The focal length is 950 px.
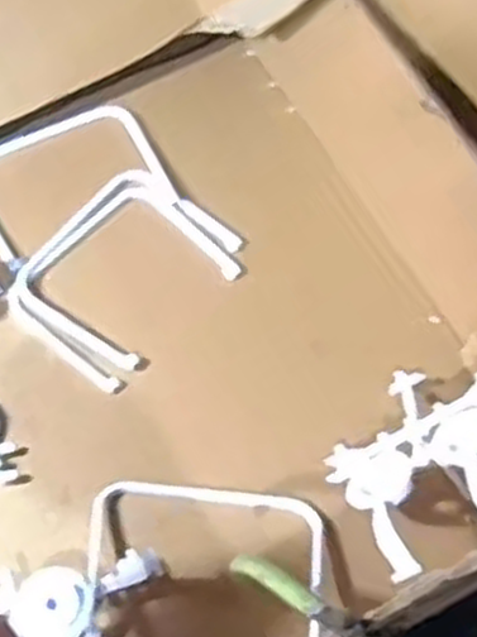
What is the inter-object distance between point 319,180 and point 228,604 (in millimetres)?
303

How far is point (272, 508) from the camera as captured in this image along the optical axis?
580 mm

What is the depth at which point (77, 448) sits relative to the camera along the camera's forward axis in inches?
23.08

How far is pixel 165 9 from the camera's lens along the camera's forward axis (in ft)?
2.244

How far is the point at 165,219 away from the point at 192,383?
0.121 metres

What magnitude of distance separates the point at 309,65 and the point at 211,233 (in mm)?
141

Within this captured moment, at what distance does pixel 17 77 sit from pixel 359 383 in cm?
31.9

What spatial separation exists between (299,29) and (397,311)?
211mm

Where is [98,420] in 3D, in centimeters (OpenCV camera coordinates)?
(-8.9, 6.4, 59.6)

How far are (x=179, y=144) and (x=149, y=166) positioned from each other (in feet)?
0.089

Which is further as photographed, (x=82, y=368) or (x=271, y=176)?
(x=271, y=176)

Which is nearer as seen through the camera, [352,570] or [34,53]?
[352,570]

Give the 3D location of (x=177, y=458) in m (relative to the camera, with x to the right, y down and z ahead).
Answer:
(-0.038, 0.087, 0.593)

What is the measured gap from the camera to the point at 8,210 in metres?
0.649

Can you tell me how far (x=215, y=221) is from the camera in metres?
0.662

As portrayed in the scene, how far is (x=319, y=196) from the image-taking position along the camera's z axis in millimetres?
680

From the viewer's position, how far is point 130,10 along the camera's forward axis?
2.237ft

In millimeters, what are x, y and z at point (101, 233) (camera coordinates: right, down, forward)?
(-94, -59, 647)

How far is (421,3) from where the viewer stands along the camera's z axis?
590 millimetres

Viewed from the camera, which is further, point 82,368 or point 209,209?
point 209,209

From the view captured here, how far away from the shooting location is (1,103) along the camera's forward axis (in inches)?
25.81
